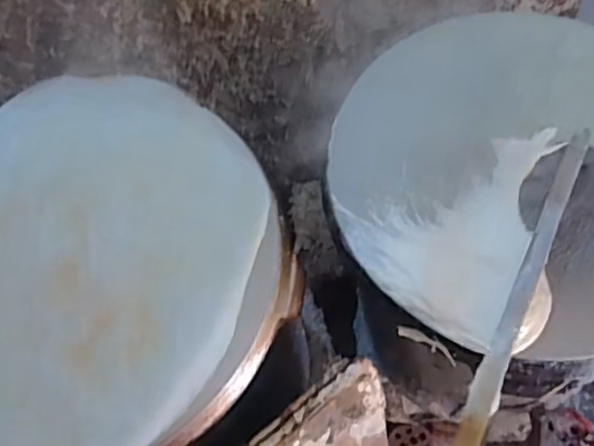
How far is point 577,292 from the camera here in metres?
0.529

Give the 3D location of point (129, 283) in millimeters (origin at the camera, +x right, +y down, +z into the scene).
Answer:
(-144, 53, 578)

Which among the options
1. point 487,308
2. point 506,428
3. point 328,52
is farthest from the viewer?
point 328,52

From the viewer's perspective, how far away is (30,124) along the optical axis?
66.8 centimetres

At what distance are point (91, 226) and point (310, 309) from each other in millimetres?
528

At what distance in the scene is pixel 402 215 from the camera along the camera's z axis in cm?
58.1

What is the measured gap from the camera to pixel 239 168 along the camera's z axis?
62.0 centimetres

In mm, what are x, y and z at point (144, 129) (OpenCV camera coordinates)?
(-150, -93, 652)

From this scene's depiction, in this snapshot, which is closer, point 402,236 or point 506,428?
point 402,236

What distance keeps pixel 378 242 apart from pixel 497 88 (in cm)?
20.6

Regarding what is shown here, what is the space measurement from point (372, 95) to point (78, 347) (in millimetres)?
351

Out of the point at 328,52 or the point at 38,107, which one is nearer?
the point at 38,107

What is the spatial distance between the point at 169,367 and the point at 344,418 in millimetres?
226

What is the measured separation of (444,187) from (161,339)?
28.5cm

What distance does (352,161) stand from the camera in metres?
0.608

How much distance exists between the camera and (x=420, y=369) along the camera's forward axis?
82.8cm

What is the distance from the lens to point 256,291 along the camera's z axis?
55.6 cm

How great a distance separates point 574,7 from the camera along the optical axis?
971mm

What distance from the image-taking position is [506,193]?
1.865ft

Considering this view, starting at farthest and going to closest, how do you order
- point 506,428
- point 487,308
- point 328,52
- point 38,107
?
point 328,52 → point 506,428 → point 38,107 → point 487,308

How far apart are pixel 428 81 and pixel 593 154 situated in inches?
6.92

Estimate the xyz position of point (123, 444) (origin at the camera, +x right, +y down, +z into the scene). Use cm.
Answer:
(-13.5, 17.4, 52.3)

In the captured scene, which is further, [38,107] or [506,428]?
[506,428]
